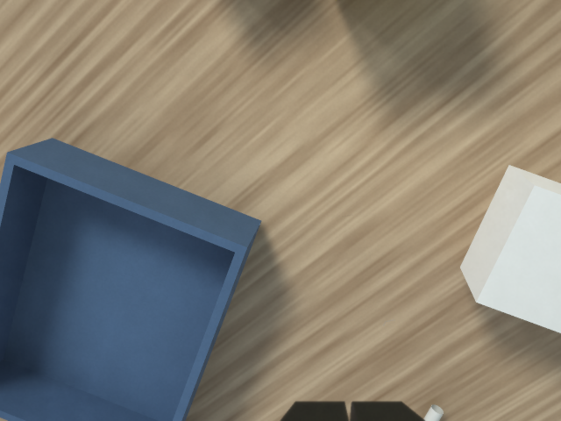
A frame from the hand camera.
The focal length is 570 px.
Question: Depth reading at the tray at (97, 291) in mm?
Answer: 224

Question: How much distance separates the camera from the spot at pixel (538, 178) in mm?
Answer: 184

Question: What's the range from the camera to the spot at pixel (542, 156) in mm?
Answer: 191

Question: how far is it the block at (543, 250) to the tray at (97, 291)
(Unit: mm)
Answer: 161

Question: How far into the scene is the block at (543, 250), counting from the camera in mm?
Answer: 170

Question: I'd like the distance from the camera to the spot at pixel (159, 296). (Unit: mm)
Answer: 221

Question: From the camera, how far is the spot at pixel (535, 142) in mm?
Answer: 190

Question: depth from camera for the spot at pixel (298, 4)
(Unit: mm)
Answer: 187

